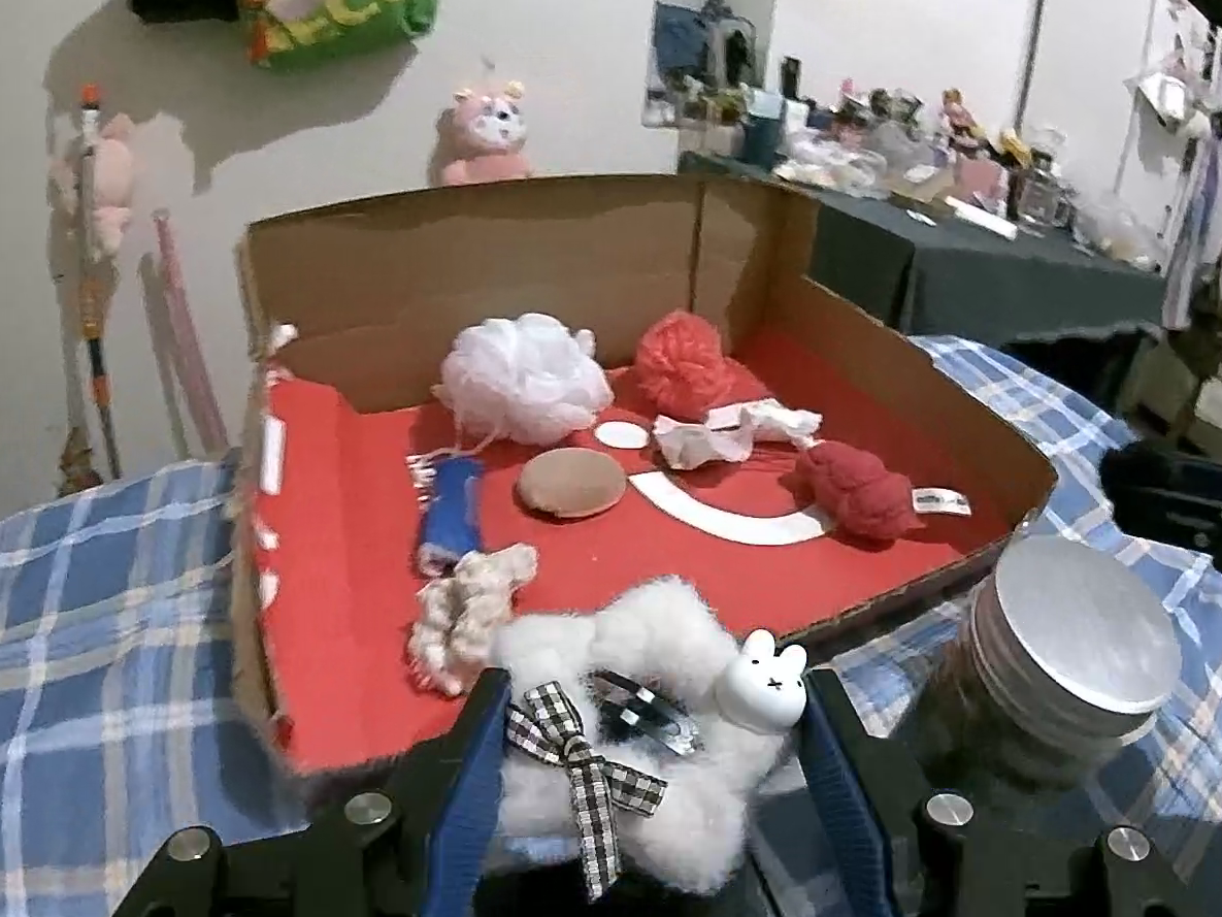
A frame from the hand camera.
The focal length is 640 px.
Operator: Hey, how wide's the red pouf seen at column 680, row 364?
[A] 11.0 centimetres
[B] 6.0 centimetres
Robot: [B]
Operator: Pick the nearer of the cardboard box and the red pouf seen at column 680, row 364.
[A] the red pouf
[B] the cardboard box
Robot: [B]
